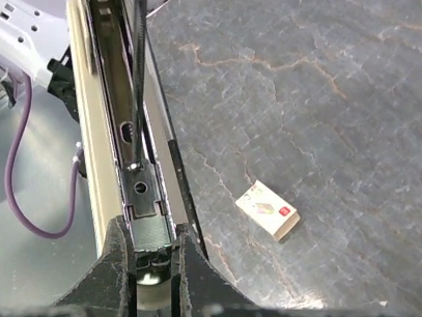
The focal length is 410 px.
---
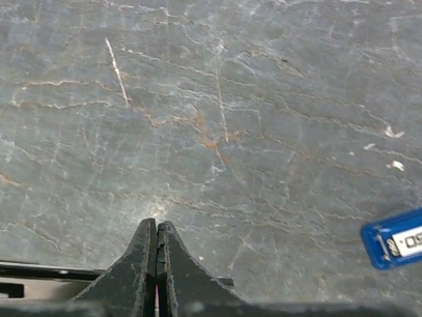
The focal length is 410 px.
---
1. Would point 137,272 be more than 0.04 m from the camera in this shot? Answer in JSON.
{"value": true}
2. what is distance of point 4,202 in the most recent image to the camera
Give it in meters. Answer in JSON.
{"value_m": 0.333}
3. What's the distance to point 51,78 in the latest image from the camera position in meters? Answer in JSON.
{"value_m": 0.354}
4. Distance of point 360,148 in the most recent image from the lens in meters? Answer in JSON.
{"value_m": 0.311}
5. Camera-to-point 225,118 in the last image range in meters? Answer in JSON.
{"value_m": 0.328}
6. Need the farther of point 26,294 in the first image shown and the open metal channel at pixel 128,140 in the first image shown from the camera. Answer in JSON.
{"value": "point 26,294 in the first image shown"}
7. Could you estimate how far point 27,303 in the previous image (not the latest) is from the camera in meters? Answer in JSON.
{"value_m": 0.470}
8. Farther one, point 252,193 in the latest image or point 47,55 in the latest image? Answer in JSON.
{"value": "point 47,55 in the latest image"}
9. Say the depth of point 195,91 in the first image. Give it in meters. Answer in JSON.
{"value_m": 0.526}
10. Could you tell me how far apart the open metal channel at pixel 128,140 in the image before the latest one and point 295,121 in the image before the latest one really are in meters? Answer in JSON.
{"value_m": 0.315}
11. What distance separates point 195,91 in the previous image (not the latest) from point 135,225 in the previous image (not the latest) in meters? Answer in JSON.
{"value_m": 0.412}
